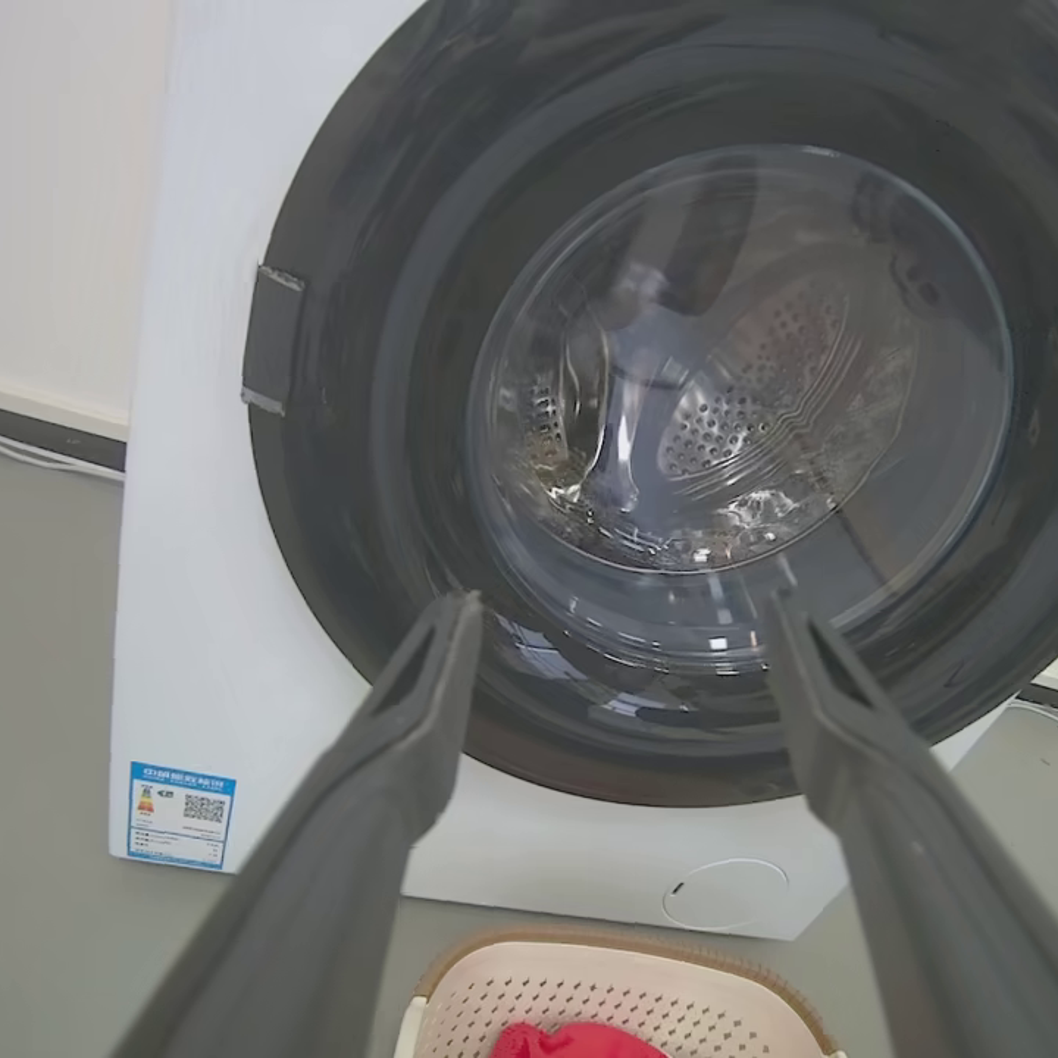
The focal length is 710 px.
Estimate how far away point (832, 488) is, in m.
0.45
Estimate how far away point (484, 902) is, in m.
0.58
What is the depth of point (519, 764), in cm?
44.9
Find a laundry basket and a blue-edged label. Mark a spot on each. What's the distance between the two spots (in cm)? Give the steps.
Laundry basket: pixel (703, 1004), depth ≈ 49.6 cm
Blue-edged label: pixel (181, 798), depth ≈ 48.2 cm
Gap in the image plane ≈ 38.9 cm
Depth gap = 49.6 - 48.2 = 1.4 cm
Total distance = √(gap in the image plane² + depth gap²) = √(38.9² + 1.4²) = 38.9 cm
